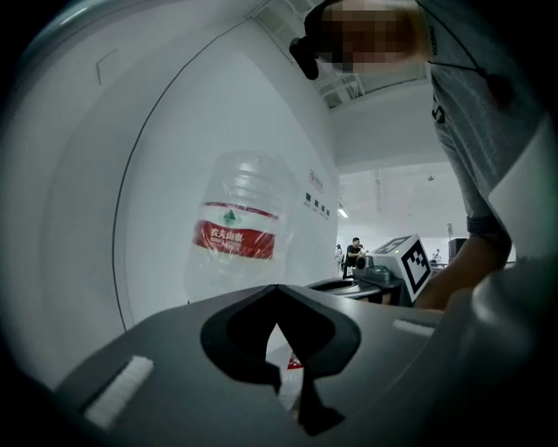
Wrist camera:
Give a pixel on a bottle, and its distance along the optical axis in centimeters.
(x=234, y=231), 26.1 cm

